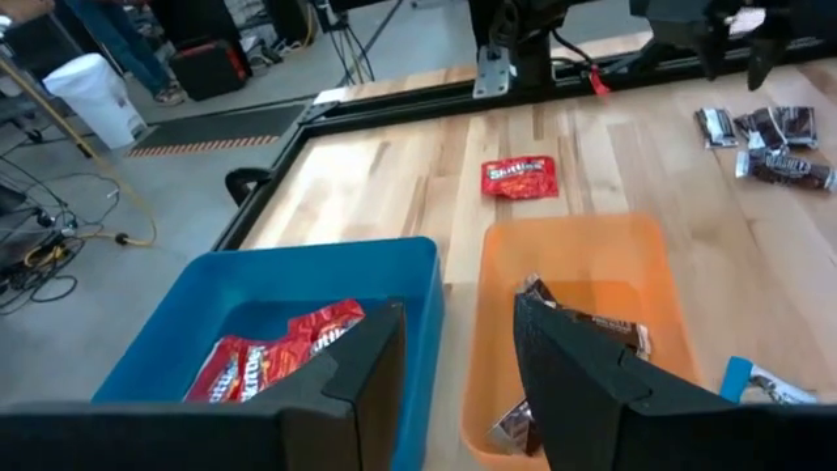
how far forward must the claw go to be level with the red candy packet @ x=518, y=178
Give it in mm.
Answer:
approximately 374 millimetres
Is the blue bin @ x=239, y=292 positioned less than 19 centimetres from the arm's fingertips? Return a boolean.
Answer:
false
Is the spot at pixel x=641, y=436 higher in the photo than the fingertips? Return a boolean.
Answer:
false
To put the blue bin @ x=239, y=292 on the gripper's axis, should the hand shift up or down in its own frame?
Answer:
down
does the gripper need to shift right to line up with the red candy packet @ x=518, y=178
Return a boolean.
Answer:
true
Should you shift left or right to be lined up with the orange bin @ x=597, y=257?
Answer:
right
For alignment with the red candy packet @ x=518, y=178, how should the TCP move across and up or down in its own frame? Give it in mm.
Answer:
right 96 millimetres and down 43 millimetres
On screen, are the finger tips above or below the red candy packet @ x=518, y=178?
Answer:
below
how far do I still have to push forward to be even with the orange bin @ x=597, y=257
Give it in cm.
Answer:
approximately 22.8 centimetres
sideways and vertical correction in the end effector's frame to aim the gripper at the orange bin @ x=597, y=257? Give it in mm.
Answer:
right 134 millimetres and down 78 millimetres
